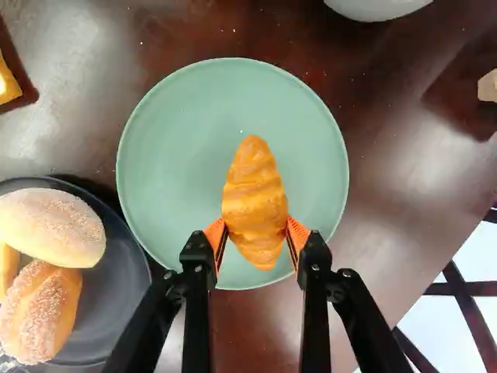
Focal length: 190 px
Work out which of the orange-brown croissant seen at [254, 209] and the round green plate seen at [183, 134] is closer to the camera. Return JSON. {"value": "orange-brown croissant"}
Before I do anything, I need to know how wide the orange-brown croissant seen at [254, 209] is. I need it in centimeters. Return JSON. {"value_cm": 5.9}
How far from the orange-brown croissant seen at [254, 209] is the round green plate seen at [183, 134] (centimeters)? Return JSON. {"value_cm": 11.3}
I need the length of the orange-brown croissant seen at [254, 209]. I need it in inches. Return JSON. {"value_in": 4.9}
